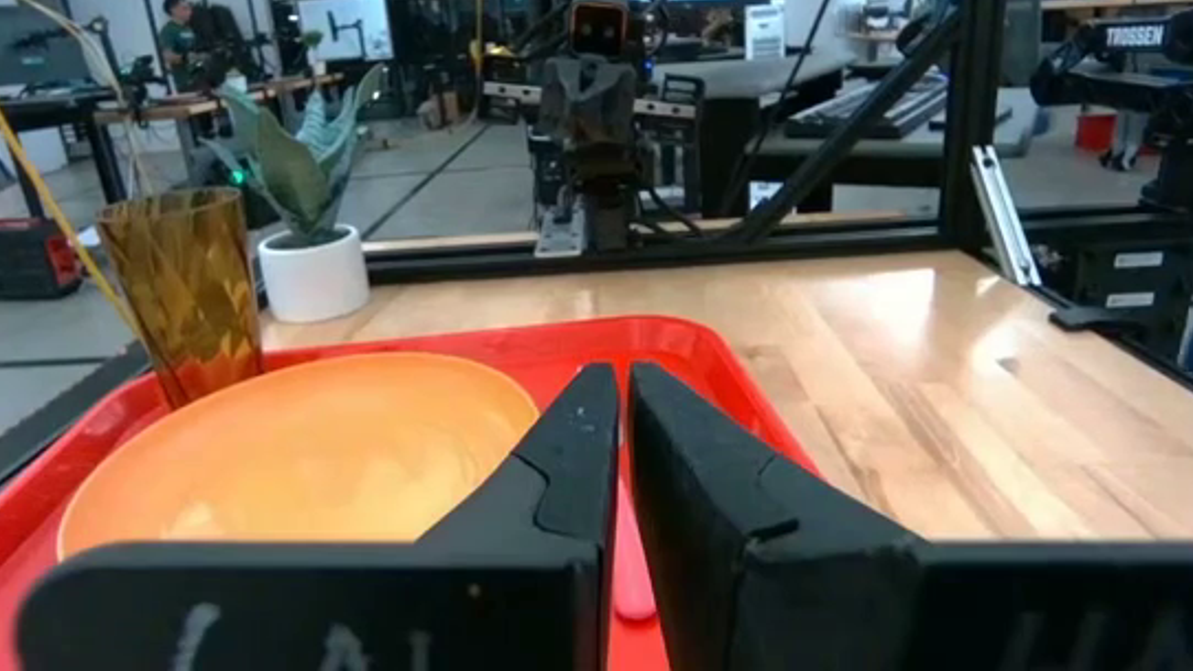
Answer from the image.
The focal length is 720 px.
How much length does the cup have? 5.4 inches
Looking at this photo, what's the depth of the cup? 17.8 inches
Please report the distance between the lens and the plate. 18.2 inches
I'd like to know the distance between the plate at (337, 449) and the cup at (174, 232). 6.8 inches
